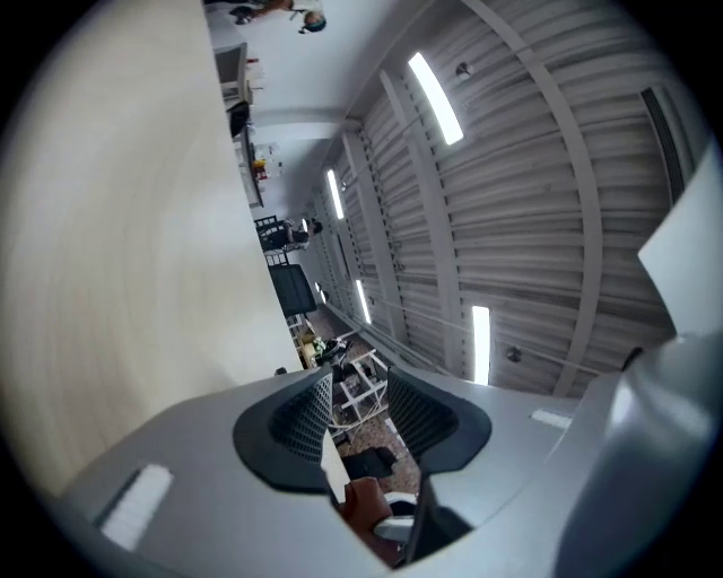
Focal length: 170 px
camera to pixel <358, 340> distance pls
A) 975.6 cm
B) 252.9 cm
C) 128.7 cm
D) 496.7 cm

D)

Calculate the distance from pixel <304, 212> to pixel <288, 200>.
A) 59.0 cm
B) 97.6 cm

A)

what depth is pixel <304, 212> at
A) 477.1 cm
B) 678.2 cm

A)

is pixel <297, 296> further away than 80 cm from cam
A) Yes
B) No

A)

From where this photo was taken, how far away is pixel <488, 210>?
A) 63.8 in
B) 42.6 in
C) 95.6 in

A)

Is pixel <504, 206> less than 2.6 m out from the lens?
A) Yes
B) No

A)

